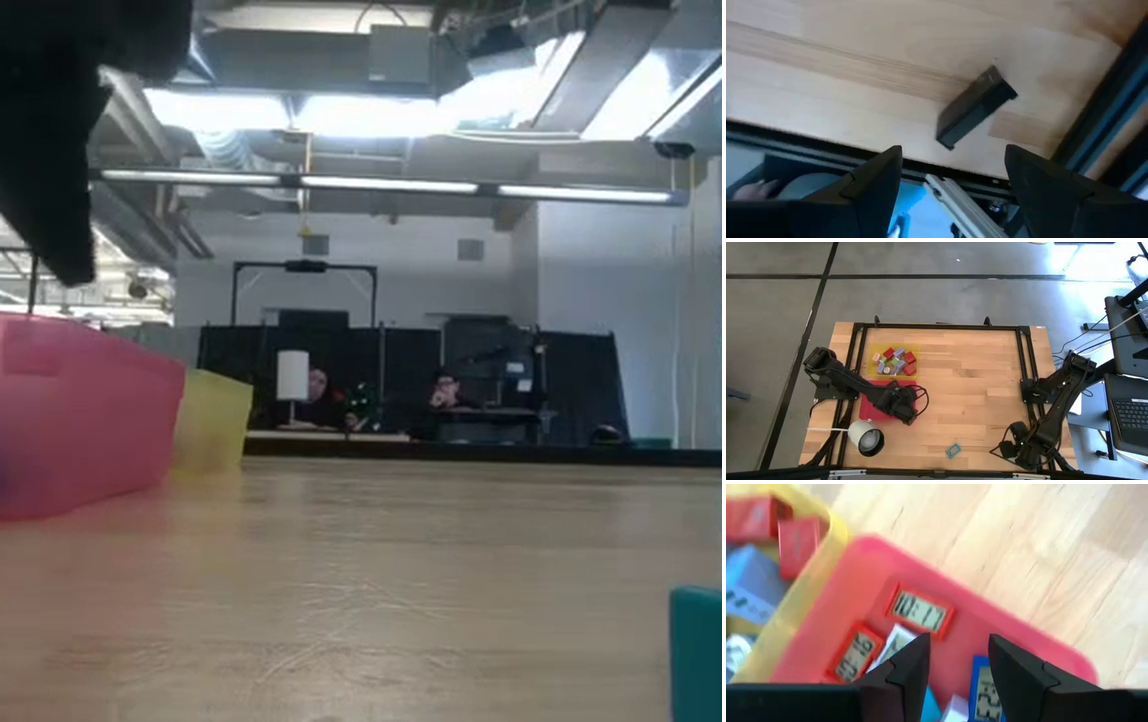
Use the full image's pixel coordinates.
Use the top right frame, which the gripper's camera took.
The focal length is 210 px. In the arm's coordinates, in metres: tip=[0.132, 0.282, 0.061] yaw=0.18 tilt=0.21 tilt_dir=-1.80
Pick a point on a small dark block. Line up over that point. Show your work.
Small dark block: pixel (976, 108)
Spot straight below the gripper: (956, 111)
Offset right in the image: about 0.013 m
Offset up in the image: about 0.006 m
Image right, in the arm's axes = (cos(yaw), sin(yaw)) = (cos(0.18), sin(0.18)) = (0.984, 0.179)
Image up, in the arm's axes = (-sin(yaw), cos(yaw)) = (-0.179, 0.984)
Move = offset right * image right + offset up * image up = 0.013 * (0.984, 0.179) + 0.006 * (-0.179, 0.984) = (0.012, 0.008) m
Goal = tip + move = (0.132, 0.282) + (0.012, 0.008) = (0.144, 0.290) m
Distance to move = sqrt(0.012^2 + 0.008^2) = 0.014 m
Lined up to begin with (within 0.02 m)? 0.014 < 0.02, so yes
